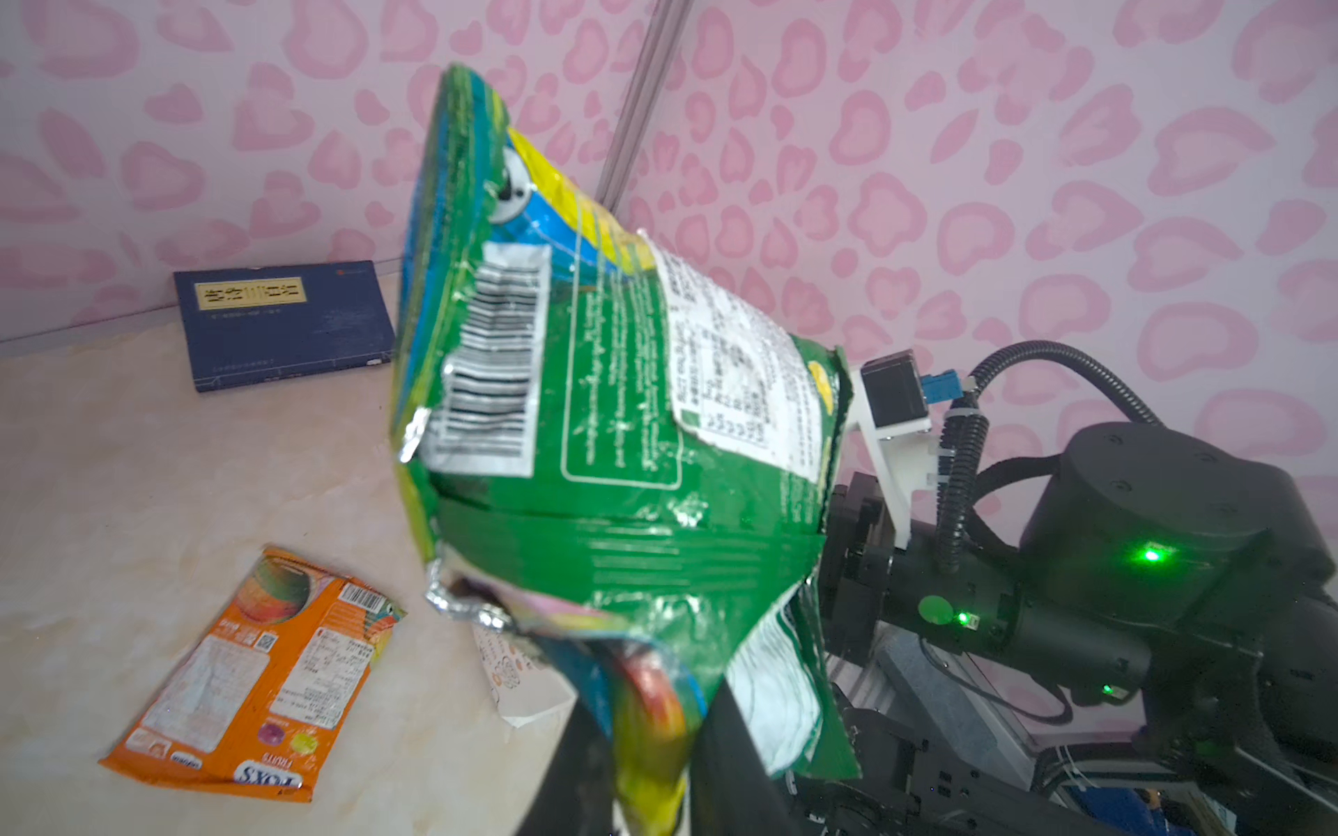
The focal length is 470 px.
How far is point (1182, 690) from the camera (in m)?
0.196
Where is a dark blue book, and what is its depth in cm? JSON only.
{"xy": [272, 323], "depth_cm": 50.9}
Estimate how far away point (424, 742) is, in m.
0.401
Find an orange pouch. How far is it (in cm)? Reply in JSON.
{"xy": [239, 726], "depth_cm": 34.4}
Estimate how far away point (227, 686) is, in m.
0.354
